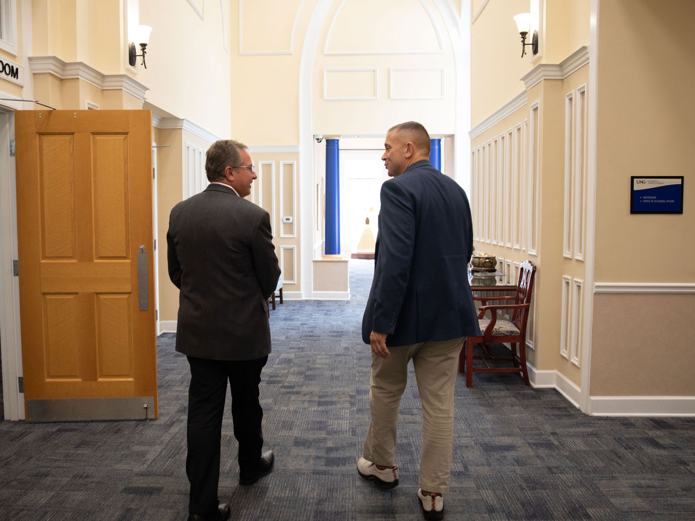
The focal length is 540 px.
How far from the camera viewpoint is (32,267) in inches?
139

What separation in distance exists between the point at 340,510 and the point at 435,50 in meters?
8.18

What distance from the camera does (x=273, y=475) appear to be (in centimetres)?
287

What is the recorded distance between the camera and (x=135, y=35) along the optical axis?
452 centimetres

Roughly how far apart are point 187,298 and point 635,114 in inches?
125

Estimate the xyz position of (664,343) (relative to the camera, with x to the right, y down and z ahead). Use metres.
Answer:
(2.17, 0.57, 3.84)

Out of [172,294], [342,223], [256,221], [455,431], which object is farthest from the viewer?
[342,223]

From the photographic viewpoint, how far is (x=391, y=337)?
2.38 metres

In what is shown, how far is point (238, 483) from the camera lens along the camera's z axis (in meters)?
2.78

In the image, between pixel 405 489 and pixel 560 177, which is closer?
pixel 405 489

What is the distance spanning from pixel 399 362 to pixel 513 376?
2.72 m

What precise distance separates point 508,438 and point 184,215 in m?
2.43

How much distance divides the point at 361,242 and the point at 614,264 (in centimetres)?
1434

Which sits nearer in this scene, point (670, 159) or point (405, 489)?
point (405, 489)

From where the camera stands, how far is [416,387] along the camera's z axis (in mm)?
4566

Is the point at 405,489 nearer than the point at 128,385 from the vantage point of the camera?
Yes

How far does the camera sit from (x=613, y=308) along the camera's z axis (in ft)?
12.5

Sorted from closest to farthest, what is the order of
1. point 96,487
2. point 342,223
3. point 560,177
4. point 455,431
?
1. point 96,487
2. point 455,431
3. point 560,177
4. point 342,223

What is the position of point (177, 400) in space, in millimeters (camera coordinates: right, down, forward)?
(-1305, 1072, 4079)

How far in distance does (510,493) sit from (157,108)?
479 centimetres

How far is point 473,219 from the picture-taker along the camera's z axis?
7600 mm

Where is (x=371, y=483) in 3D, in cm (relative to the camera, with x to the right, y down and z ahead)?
(12, 115, 280)

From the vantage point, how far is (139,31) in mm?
4530
